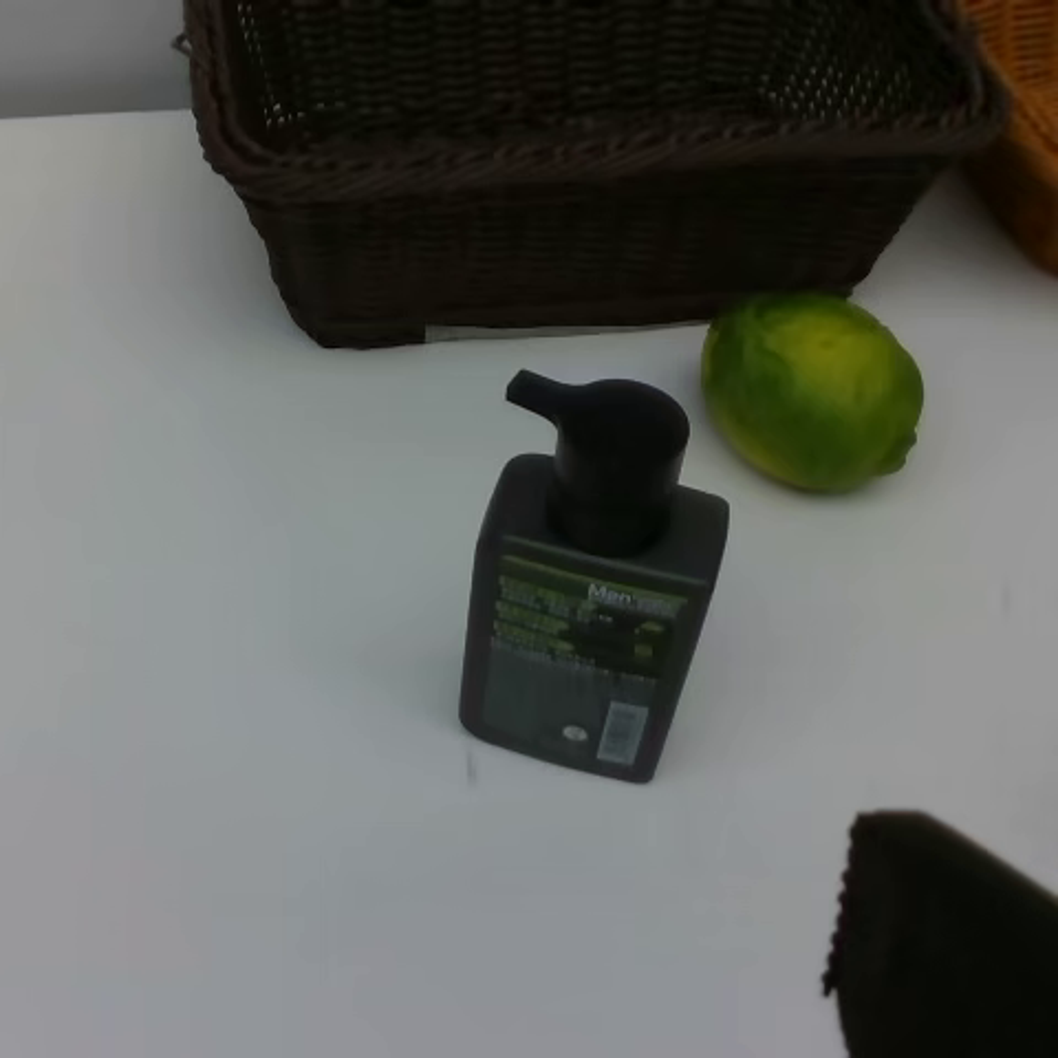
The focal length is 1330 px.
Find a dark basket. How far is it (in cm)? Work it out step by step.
Pixel: (444, 164)
Edge pixels: (221, 173), (937, 173)
Size in pixels = 937 - 221 = 716 px
Physical size: about 25.9 cm
Depth = focal length * physical size / size in pixels = 1330 * 25.9 / 716 = 48.1 cm
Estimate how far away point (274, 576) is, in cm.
46.4
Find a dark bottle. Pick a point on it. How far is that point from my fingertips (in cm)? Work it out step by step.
Where the fingertips would meet: at (401, 862), depth: about 12.4 cm
Dark bottle: at (600, 556), depth: about 34.7 cm
Forward = object depth - fingertip depth = 34.7 - 12.4 = 22.3 cm
Right of the fingertips: about 5.8 cm
Down from the fingertips: about -2.5 cm
Total distance = sqrt(forward^2 + right^2 + down^2) = sqrt(22.3^2 + 5.8^2 + (-2.5)^2) = 23.2 cm
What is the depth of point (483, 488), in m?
0.493
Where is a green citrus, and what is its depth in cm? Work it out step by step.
Pixel: (816, 391)
Edge pixels: (813, 296), (813, 490)
Size in pixels = 490 - 296 = 194 px
Physical size: about 6.9 cm
Depth = focal length * physical size / size in pixels = 1330 * 6.9 / 194 = 47.3 cm
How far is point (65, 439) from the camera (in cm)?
50.5
